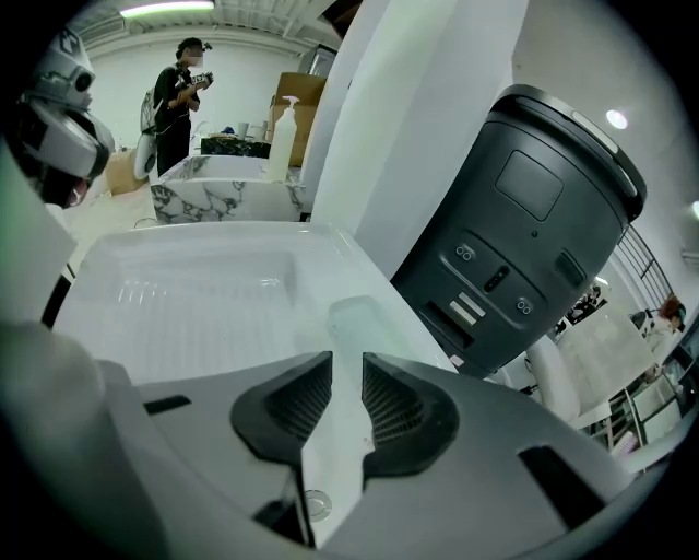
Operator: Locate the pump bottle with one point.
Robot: (283, 136)
